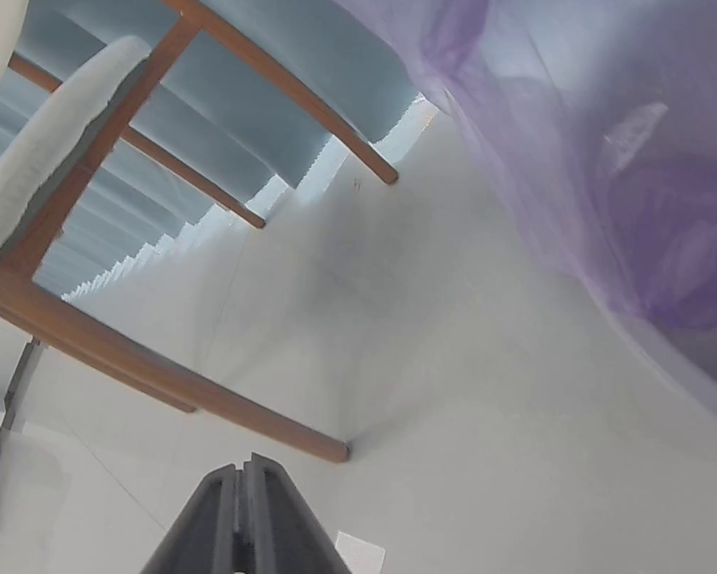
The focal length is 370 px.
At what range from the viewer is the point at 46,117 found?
0.191 meters

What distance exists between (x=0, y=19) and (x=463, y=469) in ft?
2.638

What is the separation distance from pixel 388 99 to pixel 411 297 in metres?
0.330

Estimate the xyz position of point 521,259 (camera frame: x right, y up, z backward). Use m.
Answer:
(0.184, 0.029, -0.421)

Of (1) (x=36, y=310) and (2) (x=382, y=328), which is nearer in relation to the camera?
(1) (x=36, y=310)

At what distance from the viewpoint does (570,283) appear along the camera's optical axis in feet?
1.237

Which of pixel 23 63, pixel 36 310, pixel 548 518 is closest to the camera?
pixel 36 310

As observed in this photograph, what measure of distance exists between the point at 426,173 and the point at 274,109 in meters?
0.281

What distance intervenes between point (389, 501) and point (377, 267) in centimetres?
30.9

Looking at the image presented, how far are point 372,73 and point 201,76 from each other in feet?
0.908

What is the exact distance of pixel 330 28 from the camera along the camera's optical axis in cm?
47.5

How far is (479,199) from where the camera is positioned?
49.2cm

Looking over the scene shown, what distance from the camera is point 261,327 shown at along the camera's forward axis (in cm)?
65.0

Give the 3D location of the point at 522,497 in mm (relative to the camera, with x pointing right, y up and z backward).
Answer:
(157, -185, -311)

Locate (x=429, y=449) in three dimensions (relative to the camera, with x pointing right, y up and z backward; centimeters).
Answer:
(8.0, -16.9, -38.4)

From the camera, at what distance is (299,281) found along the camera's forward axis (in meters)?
0.645

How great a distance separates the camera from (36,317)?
0.677ft

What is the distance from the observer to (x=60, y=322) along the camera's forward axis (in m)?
0.224

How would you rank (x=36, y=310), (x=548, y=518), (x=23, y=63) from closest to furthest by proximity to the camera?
1. (x=36, y=310)
2. (x=548, y=518)
3. (x=23, y=63)

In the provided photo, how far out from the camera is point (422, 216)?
0.541 metres

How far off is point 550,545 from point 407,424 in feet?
0.623

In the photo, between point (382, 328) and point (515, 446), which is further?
point (382, 328)

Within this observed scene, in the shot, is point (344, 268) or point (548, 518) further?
point (344, 268)
